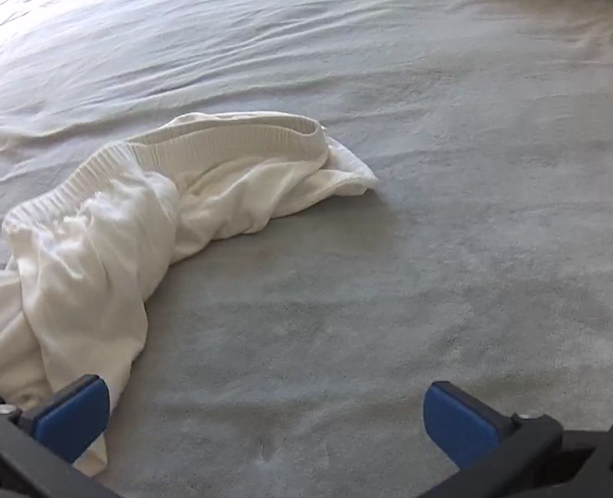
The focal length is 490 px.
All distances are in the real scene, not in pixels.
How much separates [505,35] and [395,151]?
0.236 m

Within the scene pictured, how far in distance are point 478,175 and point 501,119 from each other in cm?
7.2

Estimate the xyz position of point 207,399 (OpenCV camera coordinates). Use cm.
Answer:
(-4.6, 7.0, 21.6)

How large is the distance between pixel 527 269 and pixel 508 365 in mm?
60

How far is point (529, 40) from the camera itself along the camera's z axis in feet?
1.378

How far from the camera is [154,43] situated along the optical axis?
22.20 inches

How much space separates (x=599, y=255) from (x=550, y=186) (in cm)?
6.3

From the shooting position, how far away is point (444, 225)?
10.74 inches

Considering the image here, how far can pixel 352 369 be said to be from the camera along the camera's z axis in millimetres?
218

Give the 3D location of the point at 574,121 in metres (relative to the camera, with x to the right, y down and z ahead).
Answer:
(0.208, -0.099, 0.325)

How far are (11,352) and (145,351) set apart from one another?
0.285ft

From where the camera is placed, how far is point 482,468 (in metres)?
0.070

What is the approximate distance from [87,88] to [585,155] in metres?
0.513

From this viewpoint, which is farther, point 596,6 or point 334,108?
point 596,6

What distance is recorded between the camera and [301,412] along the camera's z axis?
20.6 cm

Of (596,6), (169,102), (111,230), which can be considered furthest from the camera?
(596,6)

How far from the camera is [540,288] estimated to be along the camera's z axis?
23.0 cm

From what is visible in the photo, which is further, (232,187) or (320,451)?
(232,187)

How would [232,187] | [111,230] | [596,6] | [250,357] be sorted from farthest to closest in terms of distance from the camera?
[596,6] → [232,187] → [250,357] → [111,230]

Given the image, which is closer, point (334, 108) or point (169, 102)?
point (334, 108)

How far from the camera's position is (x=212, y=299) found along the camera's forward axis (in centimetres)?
25.9

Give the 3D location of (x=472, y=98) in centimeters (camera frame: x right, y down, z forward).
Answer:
(13.5, -12.1, 36.2)

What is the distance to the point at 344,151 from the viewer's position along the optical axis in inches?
12.10
